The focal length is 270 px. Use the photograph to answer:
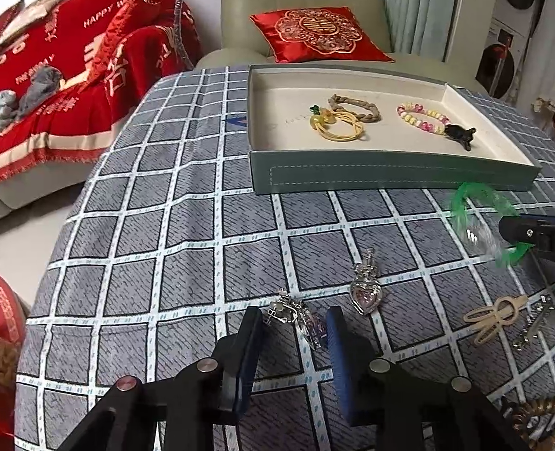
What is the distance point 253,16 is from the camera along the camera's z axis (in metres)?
0.851

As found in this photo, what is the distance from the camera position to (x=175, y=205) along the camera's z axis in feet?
0.601

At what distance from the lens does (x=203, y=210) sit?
0.178 meters

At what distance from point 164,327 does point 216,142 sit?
16.9 centimetres

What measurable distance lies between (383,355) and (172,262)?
0.126m

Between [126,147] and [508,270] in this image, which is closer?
[508,270]

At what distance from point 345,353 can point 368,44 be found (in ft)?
3.412

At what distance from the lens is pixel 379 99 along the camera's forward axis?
305 mm

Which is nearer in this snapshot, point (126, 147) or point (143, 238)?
point (143, 238)

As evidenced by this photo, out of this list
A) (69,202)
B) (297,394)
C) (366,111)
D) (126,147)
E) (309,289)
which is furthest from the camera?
(69,202)

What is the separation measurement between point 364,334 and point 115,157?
253 mm

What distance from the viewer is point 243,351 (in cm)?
8.0

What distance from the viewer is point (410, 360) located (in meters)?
0.109

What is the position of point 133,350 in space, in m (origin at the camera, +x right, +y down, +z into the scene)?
(-0.076, 0.063, 0.116)

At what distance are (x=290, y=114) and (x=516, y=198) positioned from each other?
0.248m

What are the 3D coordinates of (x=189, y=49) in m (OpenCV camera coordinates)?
(-0.427, -0.842, 1.045)

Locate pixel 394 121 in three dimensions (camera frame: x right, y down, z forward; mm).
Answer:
(125, -116, 260)

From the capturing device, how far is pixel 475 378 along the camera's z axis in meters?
0.097

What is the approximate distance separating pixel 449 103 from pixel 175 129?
372 millimetres

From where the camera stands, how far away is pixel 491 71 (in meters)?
1.071

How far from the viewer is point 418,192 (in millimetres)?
189

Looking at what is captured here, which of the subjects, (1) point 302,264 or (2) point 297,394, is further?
(1) point 302,264

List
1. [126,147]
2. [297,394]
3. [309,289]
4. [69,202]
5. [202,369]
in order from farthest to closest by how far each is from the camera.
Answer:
[69,202] > [126,147] > [309,289] > [297,394] > [202,369]
